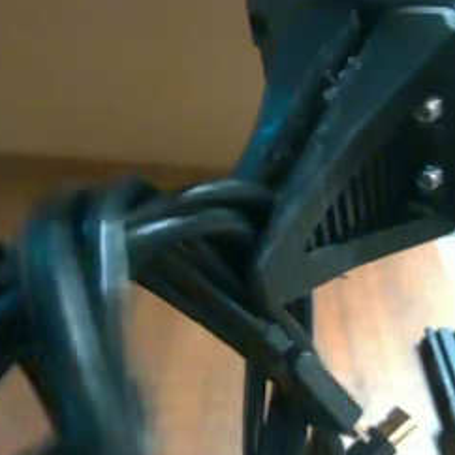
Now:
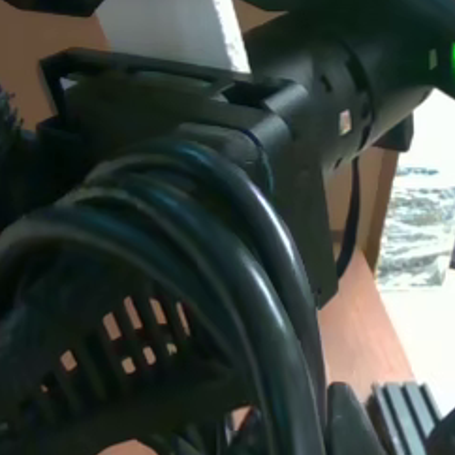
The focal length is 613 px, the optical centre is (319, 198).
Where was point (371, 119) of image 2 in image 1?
moved
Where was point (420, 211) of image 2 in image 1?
out of view
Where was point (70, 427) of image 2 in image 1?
on the gripper
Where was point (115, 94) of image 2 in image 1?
moved
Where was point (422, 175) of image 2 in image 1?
out of view
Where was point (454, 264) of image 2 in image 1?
out of view
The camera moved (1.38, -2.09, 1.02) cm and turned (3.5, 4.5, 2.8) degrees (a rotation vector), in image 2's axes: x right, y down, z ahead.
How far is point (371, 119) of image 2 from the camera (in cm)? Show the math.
Same point in image 1: it moved, so can't triangulate
Estimated depth ≈ 20.8 cm
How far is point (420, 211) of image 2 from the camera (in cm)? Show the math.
Same point in image 1: out of view, so can't triangulate
Estimated depth ≈ 217.7 cm
